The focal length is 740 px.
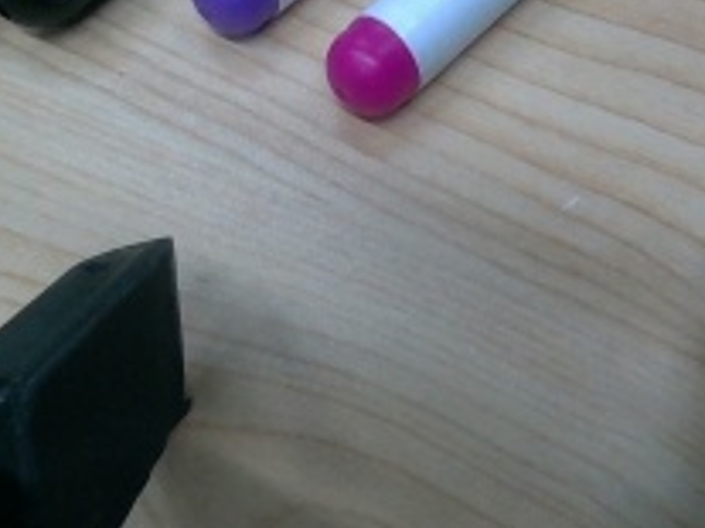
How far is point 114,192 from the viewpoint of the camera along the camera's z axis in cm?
12.0

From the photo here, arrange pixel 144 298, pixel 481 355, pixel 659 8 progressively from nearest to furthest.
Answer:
pixel 144 298
pixel 481 355
pixel 659 8

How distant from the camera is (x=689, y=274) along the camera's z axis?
107mm

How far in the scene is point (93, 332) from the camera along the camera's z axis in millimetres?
72

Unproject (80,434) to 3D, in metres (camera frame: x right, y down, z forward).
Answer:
(-0.025, 0.015, 0.069)

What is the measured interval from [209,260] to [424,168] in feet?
0.120

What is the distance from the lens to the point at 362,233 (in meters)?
0.114

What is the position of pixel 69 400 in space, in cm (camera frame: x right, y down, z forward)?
(-2.5, 1.2, 6.8)

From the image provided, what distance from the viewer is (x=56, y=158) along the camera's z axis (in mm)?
124

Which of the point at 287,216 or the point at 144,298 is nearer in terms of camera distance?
the point at 144,298

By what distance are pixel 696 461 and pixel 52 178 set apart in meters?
0.105

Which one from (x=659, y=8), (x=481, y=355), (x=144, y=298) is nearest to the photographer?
(x=144, y=298)

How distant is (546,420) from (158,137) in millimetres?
76

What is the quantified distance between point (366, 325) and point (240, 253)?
2.3cm

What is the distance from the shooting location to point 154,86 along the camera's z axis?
0.129 meters

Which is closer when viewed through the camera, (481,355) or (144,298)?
(144,298)

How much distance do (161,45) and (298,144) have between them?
0.110ft

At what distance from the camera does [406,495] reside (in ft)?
0.317

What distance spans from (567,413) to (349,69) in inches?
2.38

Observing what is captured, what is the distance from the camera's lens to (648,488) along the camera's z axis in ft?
0.310

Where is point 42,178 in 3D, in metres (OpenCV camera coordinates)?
(-0.050, -0.014, 0.123)

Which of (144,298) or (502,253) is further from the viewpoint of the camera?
(502,253)

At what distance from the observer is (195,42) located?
0.438 ft
